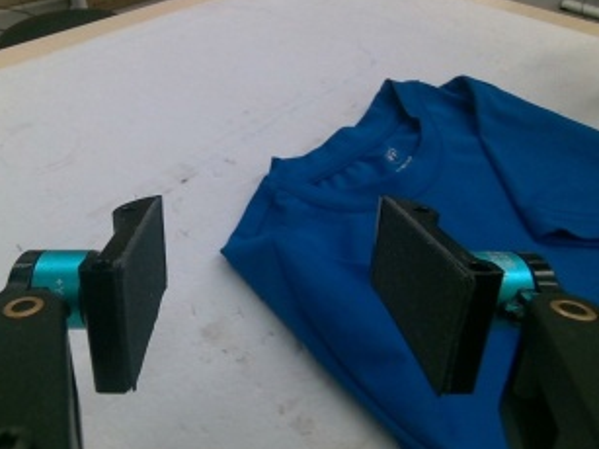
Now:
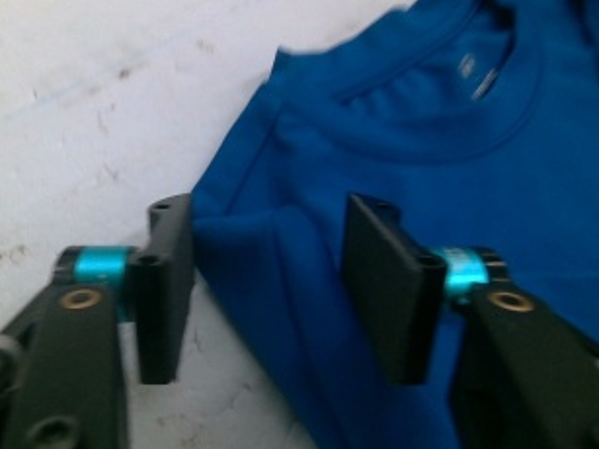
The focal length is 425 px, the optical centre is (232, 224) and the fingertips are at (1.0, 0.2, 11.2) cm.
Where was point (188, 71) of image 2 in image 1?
[221, 176]
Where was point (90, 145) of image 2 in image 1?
[169, 219]
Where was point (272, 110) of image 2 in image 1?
[271, 189]
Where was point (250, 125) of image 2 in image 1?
[260, 198]
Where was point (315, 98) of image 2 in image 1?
[297, 181]
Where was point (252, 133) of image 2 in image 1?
[261, 202]
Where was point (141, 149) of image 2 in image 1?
[198, 219]
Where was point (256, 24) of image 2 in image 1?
[258, 146]
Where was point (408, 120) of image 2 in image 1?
[356, 187]
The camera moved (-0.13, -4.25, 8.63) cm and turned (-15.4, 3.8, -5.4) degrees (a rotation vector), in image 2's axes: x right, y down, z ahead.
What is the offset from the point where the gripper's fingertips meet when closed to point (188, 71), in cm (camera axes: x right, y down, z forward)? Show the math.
Match in image 1: (221, 176)
Lens distortion: small
Without the rotation = (221, 176) rotated by (15.4, -3.8, 5.4) degrees = (201, 51)
Shift in y = 51 - 71 = -20 px
Pixels from centre = 51 - 224 = -173 px
Depth = (focal length * move down - pixels from centre * move ahead) / shift = (425 * (-4.25) - (-173) * 8.63) / (-20) = (-1806.25 - (-1492.99)) / (-20) = -313.26 / (-20) = 15.7 cm
Right of the camera = (x - centre x) * depth / focal length = (188 - 232) * 15.7 / 425 = -1.6 cm
Down from the camera = (y - centre y) * depth / focal length = (71 - 224) * 15.7 / 425 = -5.7 cm
From the fingertips = (right, down, depth) - fingertips = (-1.6, -5.7, 15.7) - (1.0, 0.2, 11.2) = (-2.6, -5.9, 4.5) cm
Is that point where the fingertips would close? no
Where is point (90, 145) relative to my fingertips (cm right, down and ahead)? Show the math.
Match in image 1: (169, 219)
Lens distortion: small
Without the rotation = (169, 219) rotated by (15.4, -3.8, 5.4) degrees = (143, 93)
Shift in x = 143 - 90 = 53 px
Pixels from centre = 143 - 232 = -89 px
Depth = (focal length * move right - pixels from centre * move ahead) / shift = (425 * (-0.13) - (-89) * 8.63) / 53 = (-55.25 - (-768.07)) / 53 = 712.82 / 53 = 13.4 cm
Right of the camera = (x - centre x) * depth / focal length = (90 - 232) * 13.4 / 425 = -4.5 cm
Down from the camera = (y - centre y) * depth / focal length = (145 - 224) * 13.4 / 425 = -2.5 cm
From the fingertips = (right, down, depth) - fingertips = (-4.5, -2.5, 13.4) - (1.0, 0.2, 11.2) = (-5.5, -2.7, 2.2) cm
Is that point where the fingertips would close? no
